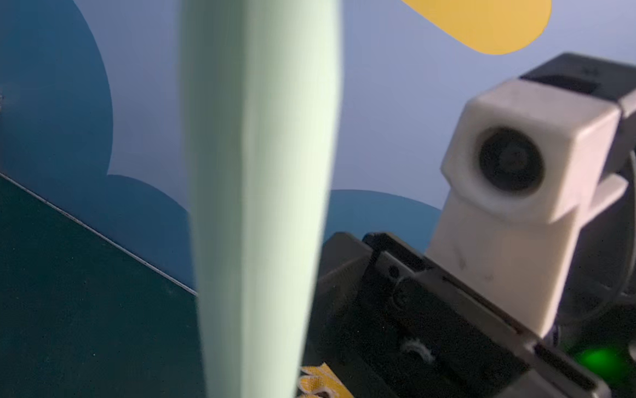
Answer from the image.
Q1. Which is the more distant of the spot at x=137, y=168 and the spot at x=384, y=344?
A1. spot at x=137, y=168

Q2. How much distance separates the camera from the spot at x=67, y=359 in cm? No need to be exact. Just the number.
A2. 39

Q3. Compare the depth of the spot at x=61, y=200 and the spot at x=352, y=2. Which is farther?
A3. spot at x=61, y=200

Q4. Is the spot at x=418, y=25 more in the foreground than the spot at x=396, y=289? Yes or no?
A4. No.

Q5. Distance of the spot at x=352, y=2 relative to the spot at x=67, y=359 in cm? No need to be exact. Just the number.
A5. 53

